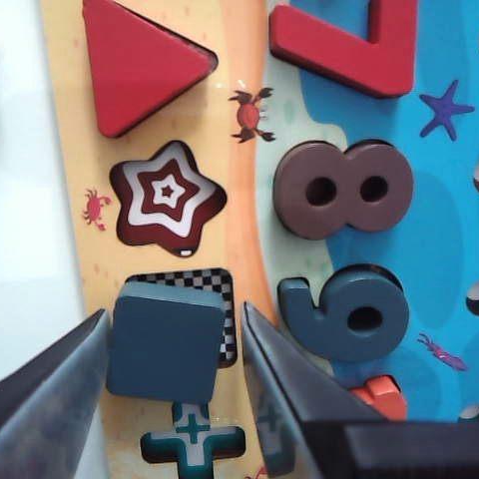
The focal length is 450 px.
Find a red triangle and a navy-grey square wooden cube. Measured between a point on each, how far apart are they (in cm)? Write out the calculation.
Red triangle: at (146, 65), depth ≈ 12.4 cm
Navy-grey square wooden cube: at (168, 326), depth ≈ 11.6 cm
Difference across the image ≈ 7.0 cm
Depth difference = 12.4 - 11.6 = 0.8 cm
Total distance = √(difference across the image² + depth difference²) = √(7.0² + 0.8²) = 7.0 cm
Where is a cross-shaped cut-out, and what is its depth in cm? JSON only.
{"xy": [194, 443], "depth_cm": 16.4}
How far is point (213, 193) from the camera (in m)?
0.143
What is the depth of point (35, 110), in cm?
13.4
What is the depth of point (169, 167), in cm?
14.2
